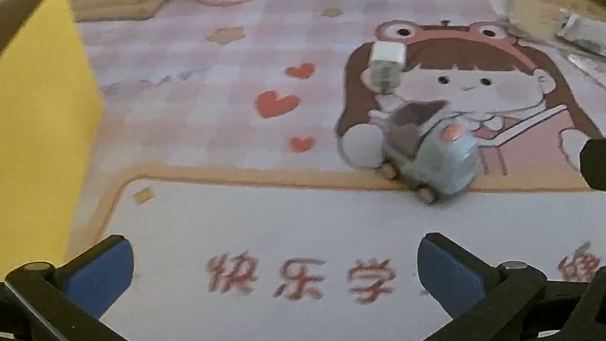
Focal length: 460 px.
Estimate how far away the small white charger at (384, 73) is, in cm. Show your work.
Physical size ≈ 4.4 cm
Opposite edges: (379, 94), (392, 41)
Size in pixels = √((392 - 379)² + (94 - 41)²) = 55 px
Depth = focal length · physical size / size in pixels = 460 · 4.4 / 55 = 36.8 cm
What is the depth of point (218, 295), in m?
0.233
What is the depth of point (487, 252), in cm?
23.4
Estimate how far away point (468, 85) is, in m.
0.352
